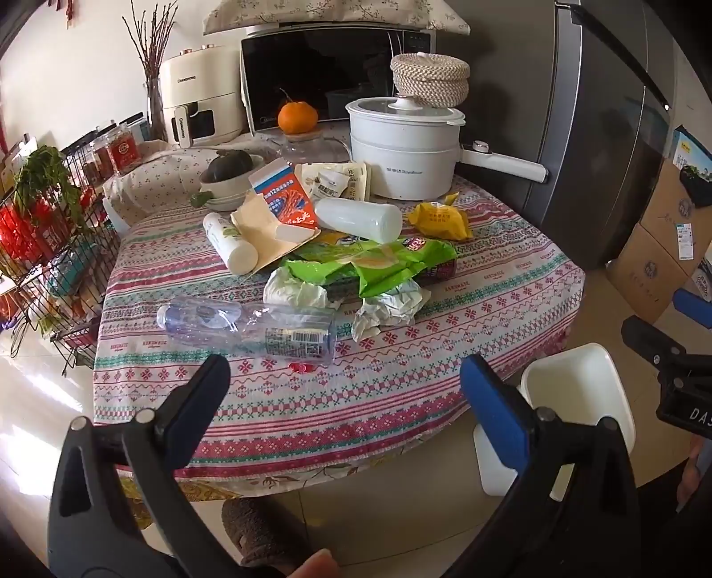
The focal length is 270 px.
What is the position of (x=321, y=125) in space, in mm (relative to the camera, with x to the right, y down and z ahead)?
(-49, -327, 511)

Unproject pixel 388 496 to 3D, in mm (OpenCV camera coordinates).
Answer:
(85, 417, 402)

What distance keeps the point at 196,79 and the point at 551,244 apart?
0.873 metres

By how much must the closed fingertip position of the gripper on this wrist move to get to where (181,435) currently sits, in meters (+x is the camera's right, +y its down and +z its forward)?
(-0.051, 0.014, -0.066)

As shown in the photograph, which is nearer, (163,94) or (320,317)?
(320,317)

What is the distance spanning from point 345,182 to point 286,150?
17.8 centimetres

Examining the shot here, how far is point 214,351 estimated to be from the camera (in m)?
0.298

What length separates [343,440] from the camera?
0.240 metres

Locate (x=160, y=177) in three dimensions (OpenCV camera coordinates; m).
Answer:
(-0.487, -0.273, 0.567)

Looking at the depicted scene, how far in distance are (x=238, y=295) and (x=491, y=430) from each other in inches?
13.90

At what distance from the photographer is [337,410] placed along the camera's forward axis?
0.252 m

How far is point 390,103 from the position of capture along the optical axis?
1.557 feet

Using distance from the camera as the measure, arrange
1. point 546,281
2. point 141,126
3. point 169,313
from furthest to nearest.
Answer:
point 141,126 > point 546,281 > point 169,313

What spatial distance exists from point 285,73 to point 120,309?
22.44 inches

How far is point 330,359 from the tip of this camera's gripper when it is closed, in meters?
0.151

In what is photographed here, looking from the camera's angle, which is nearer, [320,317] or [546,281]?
[320,317]

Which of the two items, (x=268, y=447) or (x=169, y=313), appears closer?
(x=268, y=447)

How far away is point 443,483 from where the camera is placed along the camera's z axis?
0.408m

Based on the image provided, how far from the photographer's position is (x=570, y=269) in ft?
1.128

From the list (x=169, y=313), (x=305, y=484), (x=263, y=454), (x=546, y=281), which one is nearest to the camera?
(x=263, y=454)

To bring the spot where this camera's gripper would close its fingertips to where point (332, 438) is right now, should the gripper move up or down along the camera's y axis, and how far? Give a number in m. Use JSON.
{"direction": "down", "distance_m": 0.121}

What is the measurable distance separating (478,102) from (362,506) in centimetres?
102.4

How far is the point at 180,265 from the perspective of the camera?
1.354 feet

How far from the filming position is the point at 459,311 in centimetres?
33.2

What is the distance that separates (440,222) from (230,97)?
2.011 ft

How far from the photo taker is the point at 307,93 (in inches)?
20.25

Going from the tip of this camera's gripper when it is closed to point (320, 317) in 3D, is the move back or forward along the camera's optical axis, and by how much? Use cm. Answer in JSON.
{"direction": "forward", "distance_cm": 14.9}
